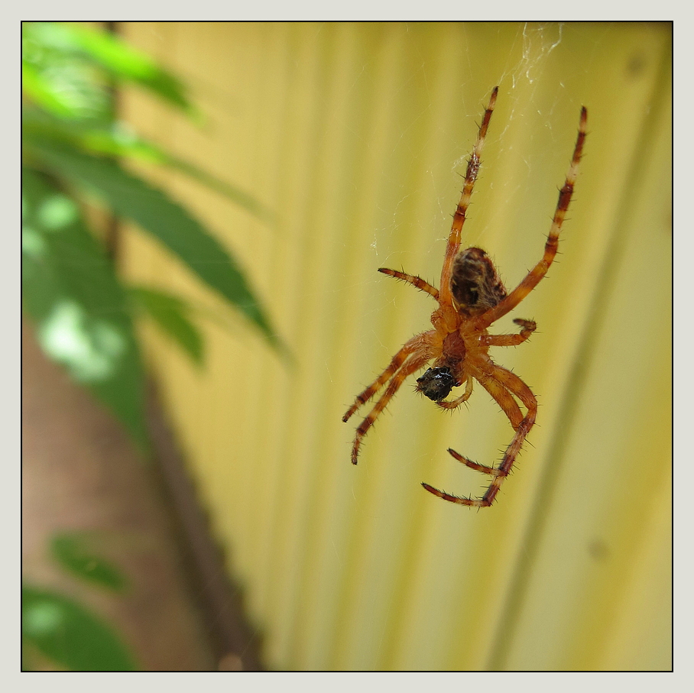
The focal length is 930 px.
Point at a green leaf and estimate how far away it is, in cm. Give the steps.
Position in the image: (79, 302)
Edges: (24, 171), (144, 448)
Apparent size = √((144 - 24)² + (448 - 171)²) = 302 px
Physical size ≈ 5.0 cm
Distance from the camera = focal length · physical size / apparent size = 930 · 5.0 / 302 = 15.4 cm
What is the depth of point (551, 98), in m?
0.17
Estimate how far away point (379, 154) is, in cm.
21.0
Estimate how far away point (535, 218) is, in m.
0.17
